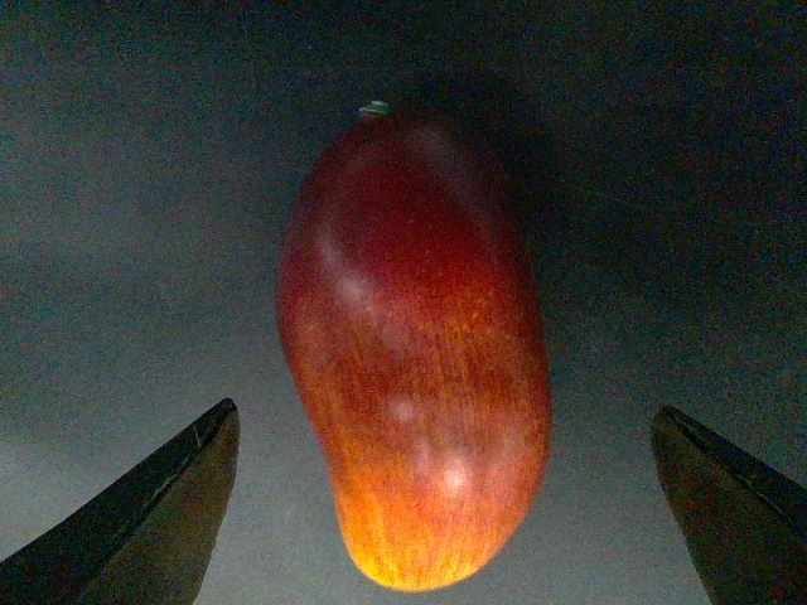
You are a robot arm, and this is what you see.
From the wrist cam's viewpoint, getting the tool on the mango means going up.
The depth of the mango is 4 in.
